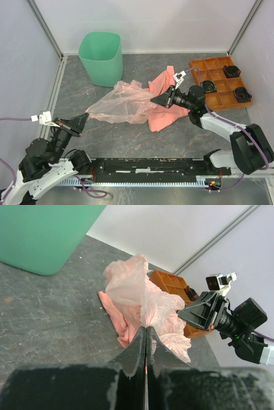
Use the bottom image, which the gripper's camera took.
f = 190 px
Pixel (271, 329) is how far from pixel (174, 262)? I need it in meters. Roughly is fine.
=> 0.61
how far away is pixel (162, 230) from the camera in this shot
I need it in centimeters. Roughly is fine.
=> 87
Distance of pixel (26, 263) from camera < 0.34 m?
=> No
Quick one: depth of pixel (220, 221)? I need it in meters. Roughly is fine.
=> 0.92
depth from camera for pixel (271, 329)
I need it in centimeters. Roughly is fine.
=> 76
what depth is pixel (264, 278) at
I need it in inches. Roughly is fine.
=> 32
